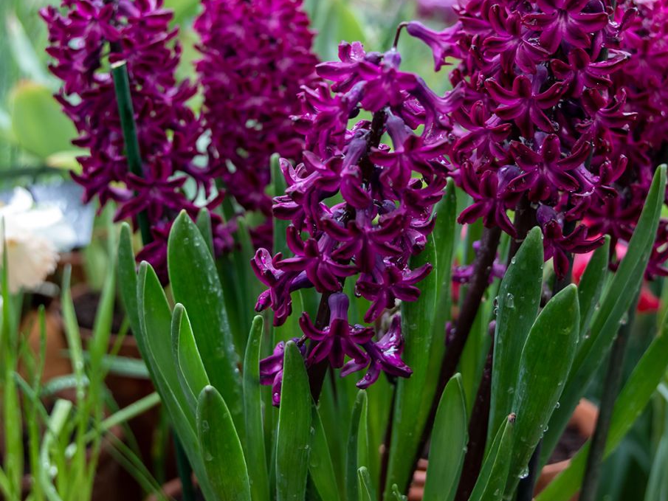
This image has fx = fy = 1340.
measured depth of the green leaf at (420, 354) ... 42.1 cm
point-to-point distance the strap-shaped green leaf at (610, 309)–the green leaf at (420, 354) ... 6.4 cm
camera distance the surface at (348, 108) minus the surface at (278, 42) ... -8.9 cm
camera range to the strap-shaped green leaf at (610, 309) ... 43.3 cm
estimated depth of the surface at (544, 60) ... 37.9 cm
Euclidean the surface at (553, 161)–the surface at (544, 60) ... 2.8 cm
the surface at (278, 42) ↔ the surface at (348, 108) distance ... 9.6 cm
